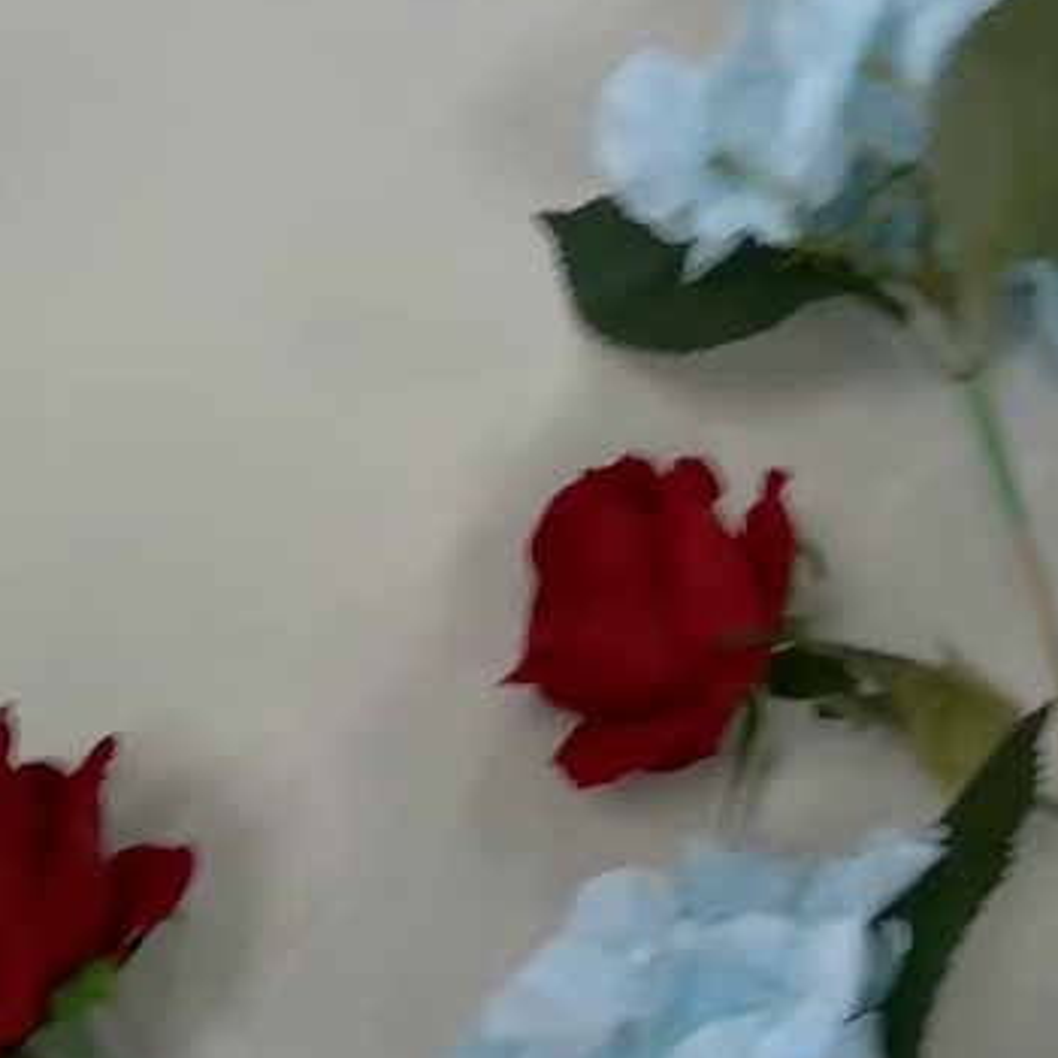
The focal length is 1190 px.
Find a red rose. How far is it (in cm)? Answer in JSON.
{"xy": [639, 603], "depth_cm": 27.7}
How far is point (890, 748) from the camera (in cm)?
34.2
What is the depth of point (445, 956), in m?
0.311
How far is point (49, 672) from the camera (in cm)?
31.0
